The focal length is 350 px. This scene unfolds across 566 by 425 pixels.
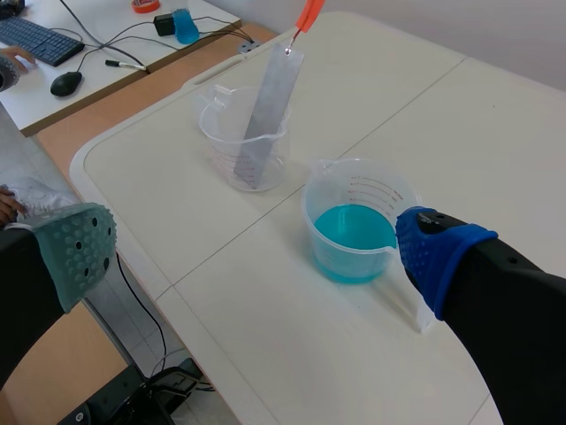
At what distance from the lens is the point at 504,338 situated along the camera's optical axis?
0.239 feet

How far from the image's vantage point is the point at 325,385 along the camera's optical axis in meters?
0.286

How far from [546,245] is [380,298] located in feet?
0.593

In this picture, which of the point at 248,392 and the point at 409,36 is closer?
the point at 248,392

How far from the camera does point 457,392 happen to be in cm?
27.6

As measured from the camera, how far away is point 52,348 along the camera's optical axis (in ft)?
1.728

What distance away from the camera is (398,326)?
0.309 meters

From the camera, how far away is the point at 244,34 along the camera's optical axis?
1.040m

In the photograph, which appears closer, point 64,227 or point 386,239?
point 64,227

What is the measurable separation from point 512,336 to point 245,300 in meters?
0.282

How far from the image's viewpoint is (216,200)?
1.327ft

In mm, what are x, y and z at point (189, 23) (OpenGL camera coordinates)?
(-290, 551, -1011)

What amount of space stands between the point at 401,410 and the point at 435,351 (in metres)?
0.057

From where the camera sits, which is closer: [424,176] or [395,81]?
[424,176]

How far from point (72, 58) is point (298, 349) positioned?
1128 mm

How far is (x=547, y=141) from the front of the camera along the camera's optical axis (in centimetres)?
42.2

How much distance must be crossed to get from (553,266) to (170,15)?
3.674 feet

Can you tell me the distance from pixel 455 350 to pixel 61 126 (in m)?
0.962

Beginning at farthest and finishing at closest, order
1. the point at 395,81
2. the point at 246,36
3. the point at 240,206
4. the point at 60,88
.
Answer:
the point at 246,36 > the point at 60,88 > the point at 395,81 > the point at 240,206

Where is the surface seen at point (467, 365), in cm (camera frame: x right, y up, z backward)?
(15.1, -13.0, -28.7)

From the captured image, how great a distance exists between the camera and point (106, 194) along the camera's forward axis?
1.378 ft

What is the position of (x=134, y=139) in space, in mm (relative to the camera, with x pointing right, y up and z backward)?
(-210, 97, -471)

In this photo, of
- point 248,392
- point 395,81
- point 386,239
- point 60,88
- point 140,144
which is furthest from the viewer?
point 60,88
